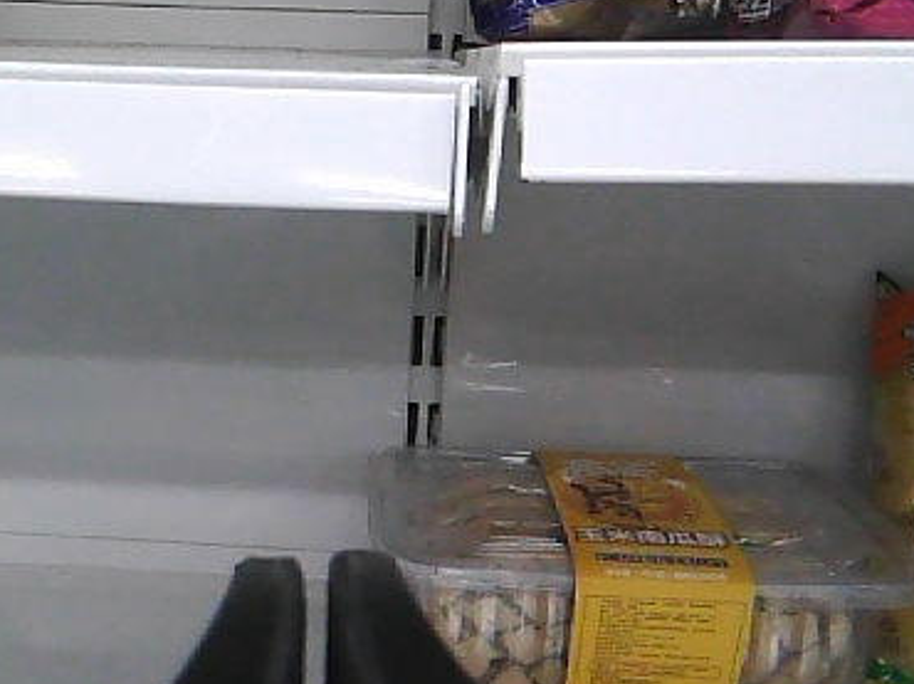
How far in front of the tool tip does the yellow label at pixel (628, 593) sit along the gripper's axis, ignoring sideways offset?
(A) 33 cm (B) 21 cm
=> A
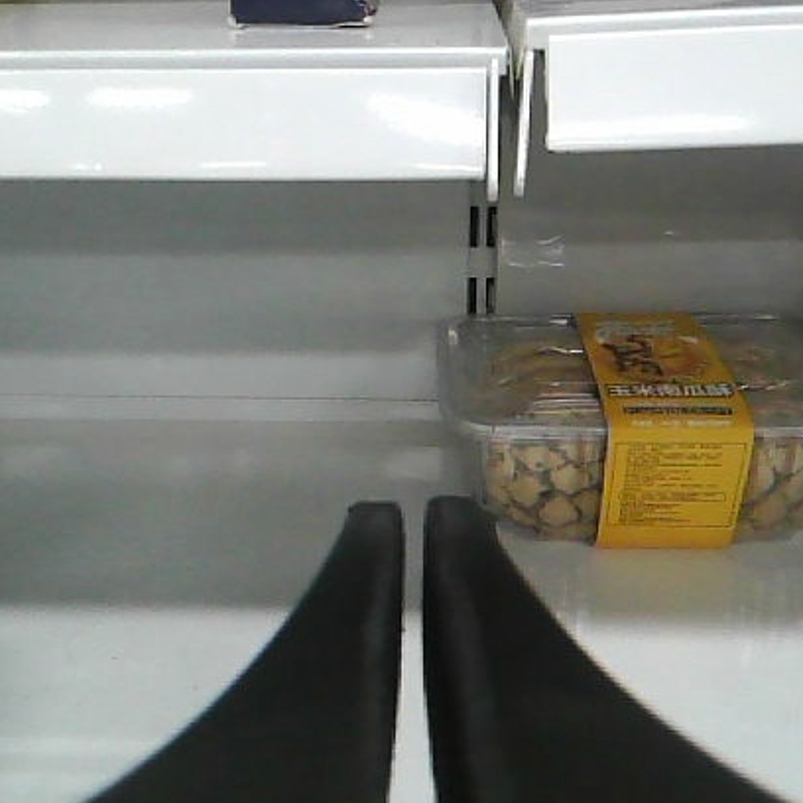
How far in front of the tool tip does the yellow label sit along the gripper's axis, ignoring sideways offset?
(A) 65 cm (B) 125 cm (C) 34 cm (D) 18 cm
=> C
